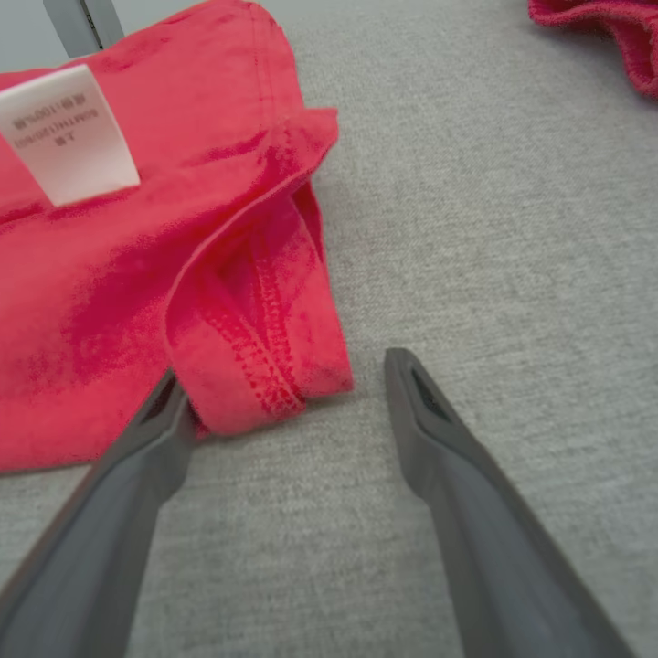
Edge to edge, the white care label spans 3 cm.
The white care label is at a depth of 11 cm.
